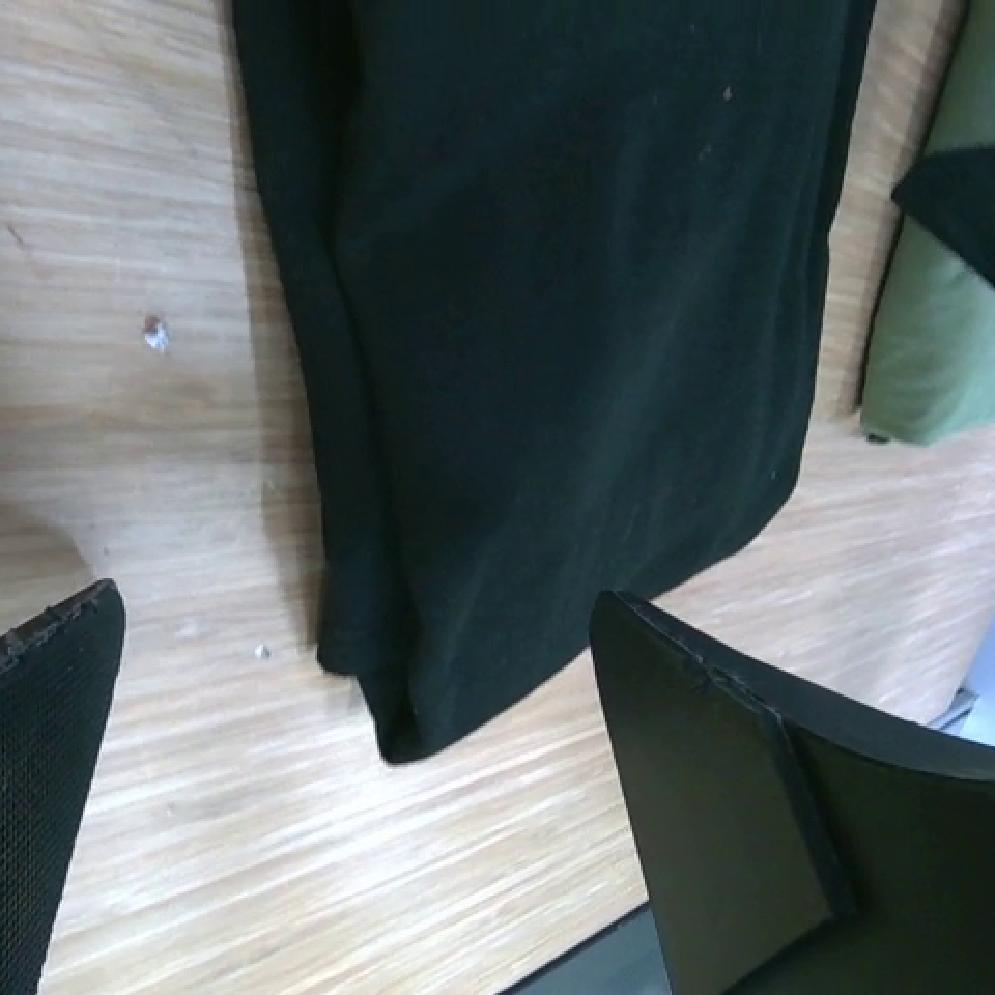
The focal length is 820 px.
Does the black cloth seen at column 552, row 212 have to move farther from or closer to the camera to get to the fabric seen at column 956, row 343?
farther

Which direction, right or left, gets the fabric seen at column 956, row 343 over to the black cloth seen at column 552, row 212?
left

